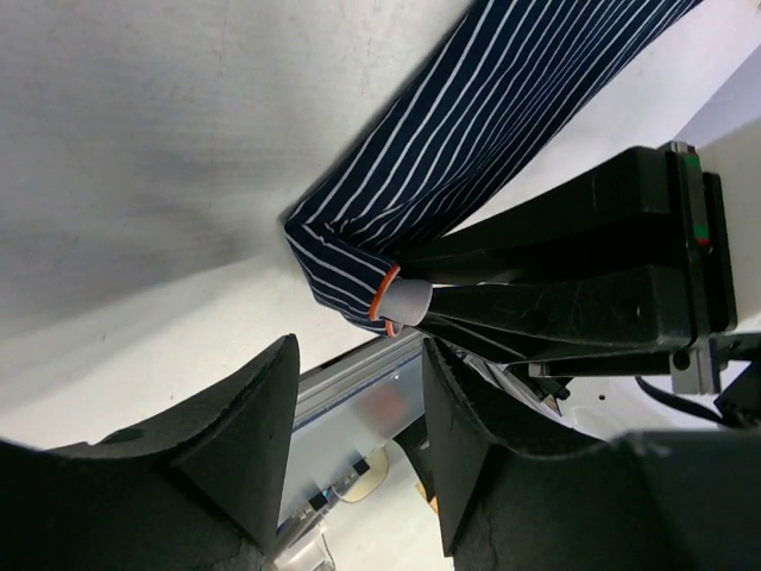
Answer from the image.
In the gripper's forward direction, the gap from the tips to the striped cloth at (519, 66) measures 9.0 cm.
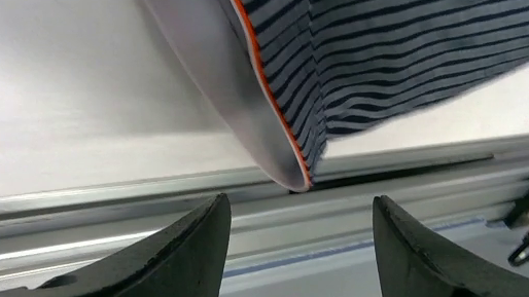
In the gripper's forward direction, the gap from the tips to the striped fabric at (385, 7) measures 4.9 cm.
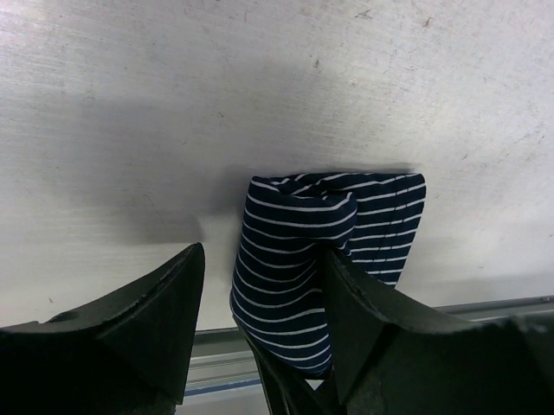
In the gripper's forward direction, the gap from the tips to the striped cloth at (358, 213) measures 1.6 cm.
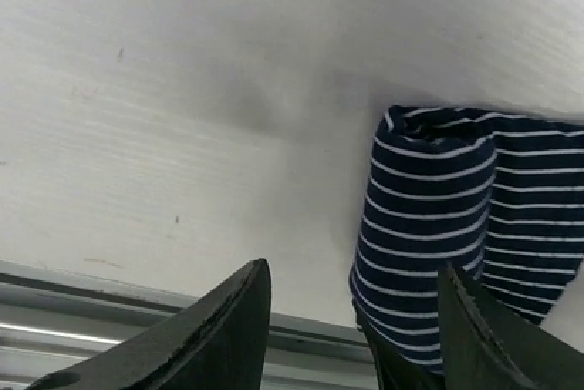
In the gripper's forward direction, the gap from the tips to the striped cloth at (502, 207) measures 5.3 cm.
